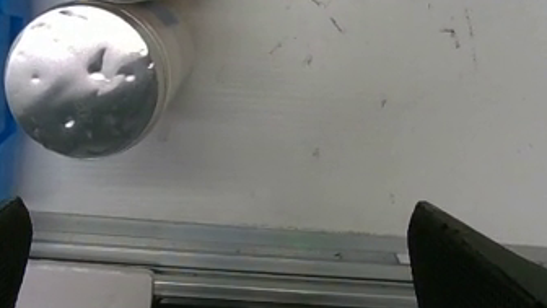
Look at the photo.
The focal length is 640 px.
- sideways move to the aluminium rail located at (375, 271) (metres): right by 0.089
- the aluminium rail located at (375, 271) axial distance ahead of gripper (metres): 0.113
